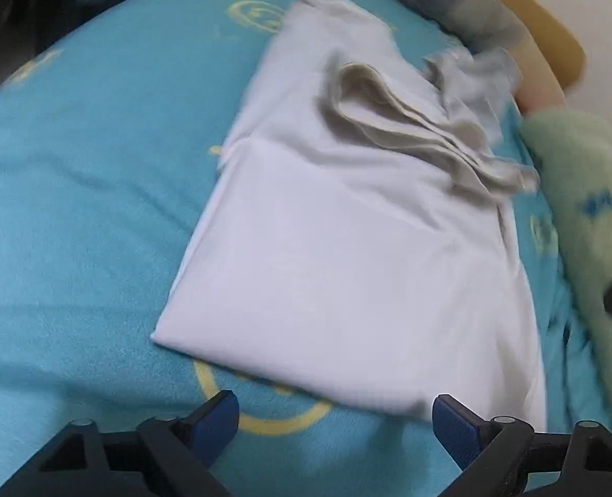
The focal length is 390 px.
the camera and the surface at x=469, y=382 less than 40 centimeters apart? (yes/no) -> yes
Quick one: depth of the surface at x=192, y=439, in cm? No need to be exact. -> 10 centimeters
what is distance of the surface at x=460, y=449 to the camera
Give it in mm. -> 104 millimeters
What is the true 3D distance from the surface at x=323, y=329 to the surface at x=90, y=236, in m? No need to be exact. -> 0.12 meters
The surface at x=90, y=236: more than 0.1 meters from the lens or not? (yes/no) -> yes
